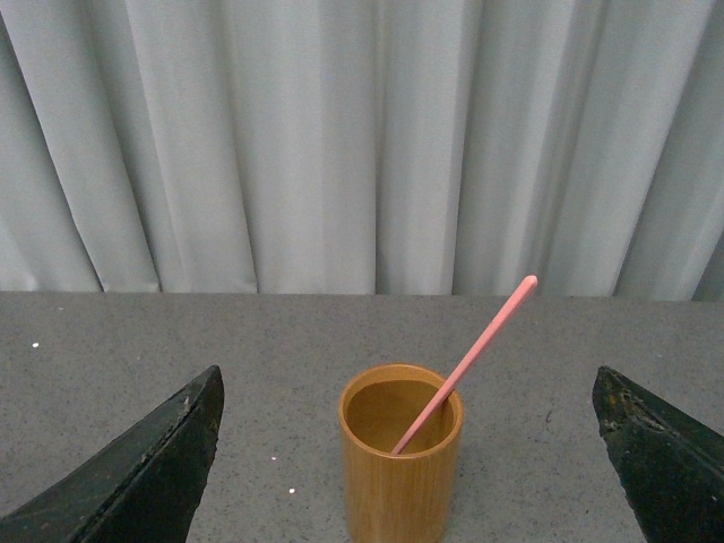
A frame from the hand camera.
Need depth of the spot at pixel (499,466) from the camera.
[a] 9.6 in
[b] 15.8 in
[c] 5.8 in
[b] 15.8 in
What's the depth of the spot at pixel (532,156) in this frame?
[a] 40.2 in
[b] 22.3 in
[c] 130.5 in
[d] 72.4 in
[b] 22.3 in
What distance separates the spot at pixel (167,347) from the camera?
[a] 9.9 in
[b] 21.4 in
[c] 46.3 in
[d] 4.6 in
[b] 21.4 in
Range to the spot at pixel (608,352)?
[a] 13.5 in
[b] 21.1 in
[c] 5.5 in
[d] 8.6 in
[b] 21.1 in
